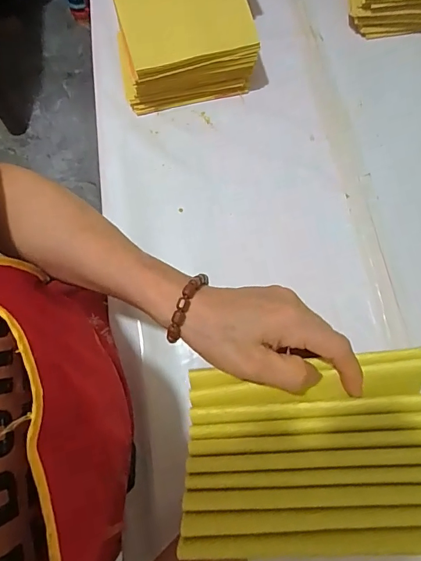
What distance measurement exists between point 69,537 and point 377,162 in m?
0.501

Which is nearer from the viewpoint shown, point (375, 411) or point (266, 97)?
point (375, 411)

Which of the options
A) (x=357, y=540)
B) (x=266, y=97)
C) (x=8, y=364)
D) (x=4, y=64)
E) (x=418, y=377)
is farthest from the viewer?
(x=4, y=64)

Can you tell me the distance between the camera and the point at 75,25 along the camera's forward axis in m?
1.747

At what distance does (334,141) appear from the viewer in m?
0.522

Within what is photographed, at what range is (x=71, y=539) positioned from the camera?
0.705 feet

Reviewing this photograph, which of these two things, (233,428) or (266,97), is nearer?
(233,428)

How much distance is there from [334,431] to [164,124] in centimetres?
41.7

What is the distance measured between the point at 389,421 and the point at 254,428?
0.280 feet

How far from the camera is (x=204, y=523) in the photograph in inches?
10.58

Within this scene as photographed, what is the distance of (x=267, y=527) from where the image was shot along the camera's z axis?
265 millimetres

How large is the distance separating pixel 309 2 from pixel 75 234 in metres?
0.576

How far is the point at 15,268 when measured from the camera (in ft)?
0.952

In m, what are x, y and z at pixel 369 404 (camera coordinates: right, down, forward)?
(0.103, 0.078, 0.281)

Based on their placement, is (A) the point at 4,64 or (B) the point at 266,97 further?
(A) the point at 4,64

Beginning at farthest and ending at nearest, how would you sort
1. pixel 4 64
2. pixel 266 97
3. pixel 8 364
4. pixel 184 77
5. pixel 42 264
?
pixel 4 64 → pixel 266 97 → pixel 184 77 → pixel 42 264 → pixel 8 364

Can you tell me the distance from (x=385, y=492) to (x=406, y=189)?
38.1 cm

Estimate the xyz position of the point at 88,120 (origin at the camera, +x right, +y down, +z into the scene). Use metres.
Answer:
(-0.513, -0.674, 1.623)

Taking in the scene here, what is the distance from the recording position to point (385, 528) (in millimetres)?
259

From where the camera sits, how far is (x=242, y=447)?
0.281 meters

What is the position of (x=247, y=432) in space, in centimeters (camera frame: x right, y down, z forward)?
(2.4, 9.7, 28.4)

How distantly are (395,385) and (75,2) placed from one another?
1.984 meters

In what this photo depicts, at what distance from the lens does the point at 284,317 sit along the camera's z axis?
10.30 inches
